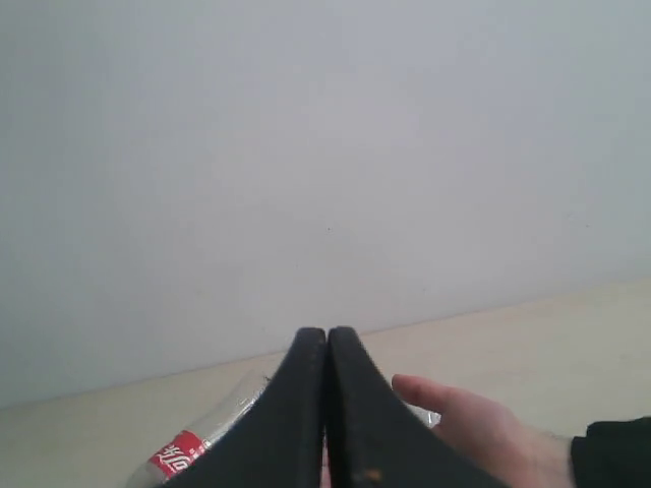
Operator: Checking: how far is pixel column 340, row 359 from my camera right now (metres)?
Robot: Approx. 0.10 m
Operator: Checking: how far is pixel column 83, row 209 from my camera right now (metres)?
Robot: Approx. 0.73 m
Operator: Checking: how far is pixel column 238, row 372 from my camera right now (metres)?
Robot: Approx. 0.74 m
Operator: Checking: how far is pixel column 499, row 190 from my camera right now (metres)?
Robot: Approx. 0.61 m
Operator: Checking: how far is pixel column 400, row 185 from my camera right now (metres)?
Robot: Approx. 0.63 m
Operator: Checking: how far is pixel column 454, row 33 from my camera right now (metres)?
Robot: Approx. 0.55 m
